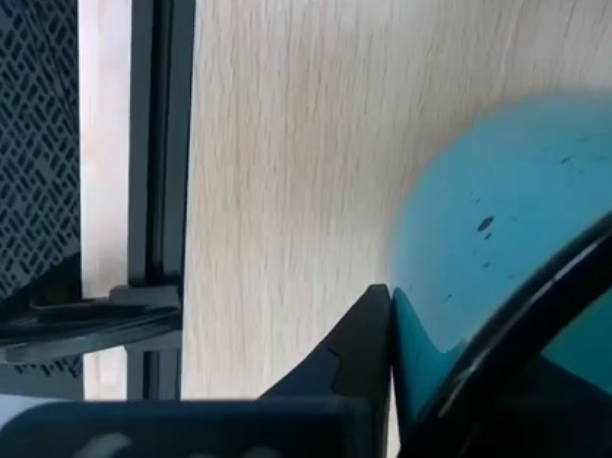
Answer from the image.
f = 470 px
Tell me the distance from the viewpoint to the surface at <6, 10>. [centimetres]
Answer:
about 44.2 cm
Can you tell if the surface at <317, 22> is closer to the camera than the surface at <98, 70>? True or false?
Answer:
true
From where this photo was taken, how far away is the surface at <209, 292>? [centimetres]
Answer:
about 16.2 cm
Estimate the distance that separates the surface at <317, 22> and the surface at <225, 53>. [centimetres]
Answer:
about 2.8 cm
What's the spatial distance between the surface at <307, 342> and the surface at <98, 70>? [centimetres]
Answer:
about 12.0 cm
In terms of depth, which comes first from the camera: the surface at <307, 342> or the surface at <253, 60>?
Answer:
the surface at <253, 60>
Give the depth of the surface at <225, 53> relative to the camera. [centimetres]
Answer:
about 13.9 cm
